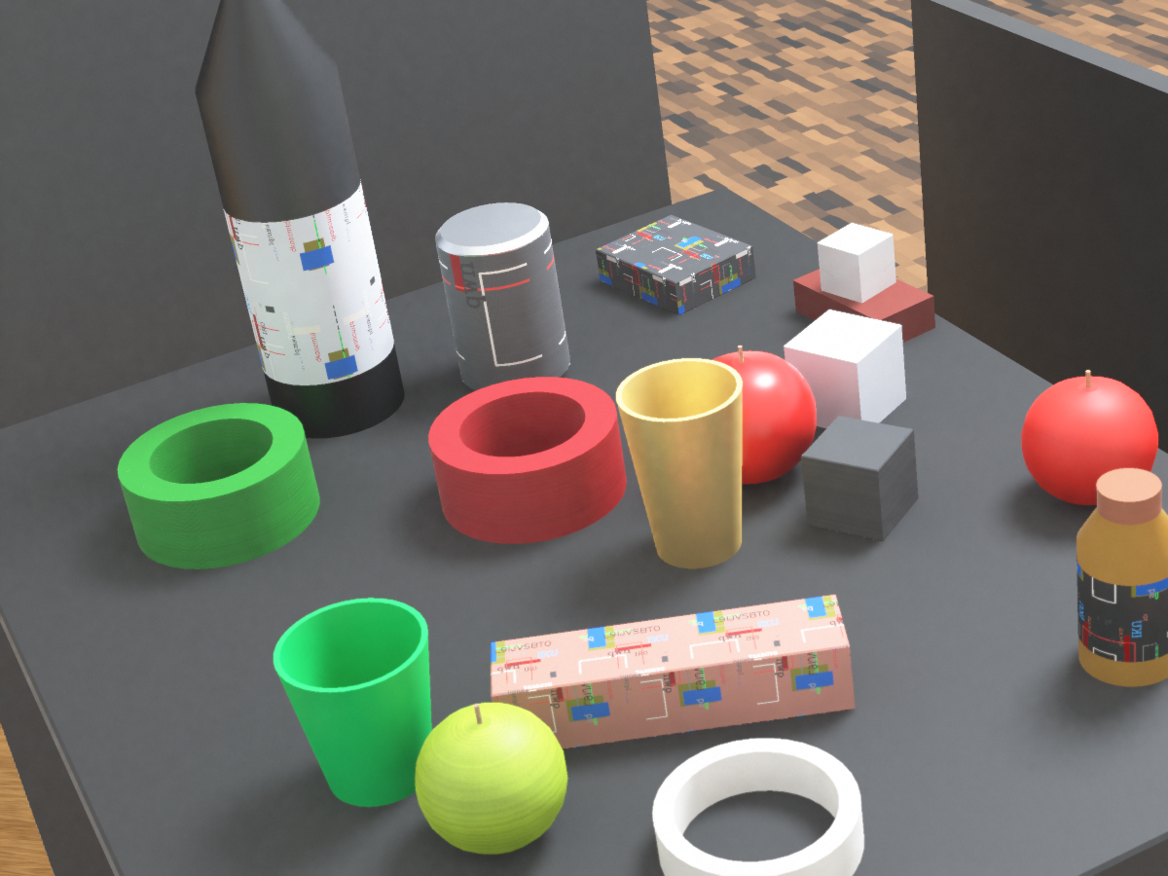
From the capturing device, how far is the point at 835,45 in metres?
4.467

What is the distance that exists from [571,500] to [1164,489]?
33.5cm

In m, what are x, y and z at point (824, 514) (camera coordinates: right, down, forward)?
(0.136, 0.043, 1.156)

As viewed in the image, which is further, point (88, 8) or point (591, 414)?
point (88, 8)

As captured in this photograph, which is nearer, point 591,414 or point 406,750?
point 406,750

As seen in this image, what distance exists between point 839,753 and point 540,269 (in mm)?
440

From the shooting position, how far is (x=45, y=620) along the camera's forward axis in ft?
3.910

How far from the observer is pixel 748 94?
428.4cm

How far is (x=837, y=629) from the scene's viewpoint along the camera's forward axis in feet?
3.322

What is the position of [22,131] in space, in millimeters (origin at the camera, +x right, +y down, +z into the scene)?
(-400, -218, 1458)

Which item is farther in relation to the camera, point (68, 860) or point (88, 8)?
point (68, 860)

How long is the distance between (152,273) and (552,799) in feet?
2.423

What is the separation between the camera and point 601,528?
1196 millimetres

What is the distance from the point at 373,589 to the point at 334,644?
150 millimetres

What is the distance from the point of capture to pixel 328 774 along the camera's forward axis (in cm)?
100.4

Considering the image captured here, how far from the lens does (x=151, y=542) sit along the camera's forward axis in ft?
4.013

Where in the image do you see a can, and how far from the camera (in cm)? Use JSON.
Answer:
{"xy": [502, 294], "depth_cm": 130.6}

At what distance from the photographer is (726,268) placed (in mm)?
1428
